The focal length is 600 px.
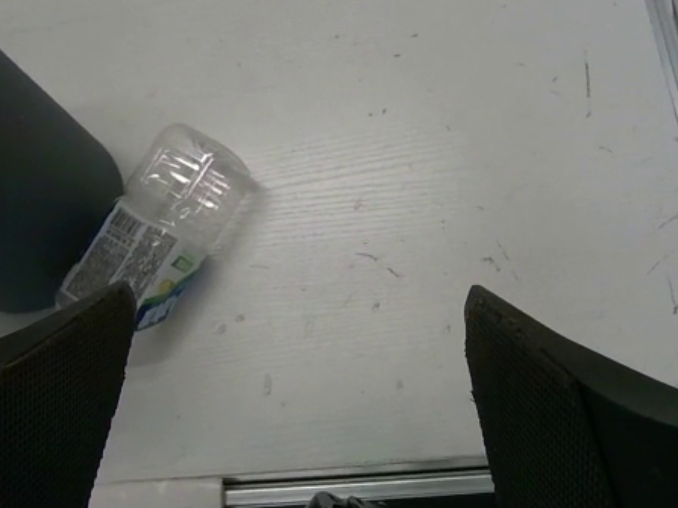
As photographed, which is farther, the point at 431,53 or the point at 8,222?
the point at 431,53

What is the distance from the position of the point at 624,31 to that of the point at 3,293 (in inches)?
18.89

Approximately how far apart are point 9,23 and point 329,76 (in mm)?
300

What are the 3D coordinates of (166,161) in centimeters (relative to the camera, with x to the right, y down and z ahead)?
(-11.8, -6.3, 39.9)

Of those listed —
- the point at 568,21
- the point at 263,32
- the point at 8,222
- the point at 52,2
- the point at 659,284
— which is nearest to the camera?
the point at 8,222

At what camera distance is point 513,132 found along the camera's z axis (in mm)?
434

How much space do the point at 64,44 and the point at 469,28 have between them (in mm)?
343

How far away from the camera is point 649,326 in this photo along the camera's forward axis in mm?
395

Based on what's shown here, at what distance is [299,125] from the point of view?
45.6cm

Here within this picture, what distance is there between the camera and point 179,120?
0.47 metres

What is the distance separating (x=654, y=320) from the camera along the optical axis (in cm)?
39.5

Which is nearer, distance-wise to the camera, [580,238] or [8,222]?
[8,222]

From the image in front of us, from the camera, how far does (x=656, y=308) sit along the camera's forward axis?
1.302 feet

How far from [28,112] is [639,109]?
1.331ft

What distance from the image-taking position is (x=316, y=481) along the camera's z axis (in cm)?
40.1

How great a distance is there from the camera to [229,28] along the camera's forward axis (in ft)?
1.58

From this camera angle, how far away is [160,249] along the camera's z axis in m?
0.39

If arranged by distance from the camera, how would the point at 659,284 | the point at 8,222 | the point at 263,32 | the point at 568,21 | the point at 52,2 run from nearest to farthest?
the point at 8,222, the point at 659,284, the point at 568,21, the point at 263,32, the point at 52,2

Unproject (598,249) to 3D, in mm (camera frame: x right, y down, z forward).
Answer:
(177, -3, 409)

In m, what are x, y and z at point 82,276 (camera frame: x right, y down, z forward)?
(-0.169, 0.015, 0.387)

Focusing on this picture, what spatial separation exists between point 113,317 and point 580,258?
1.150 ft

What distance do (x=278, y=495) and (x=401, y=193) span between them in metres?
0.23

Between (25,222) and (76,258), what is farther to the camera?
(76,258)
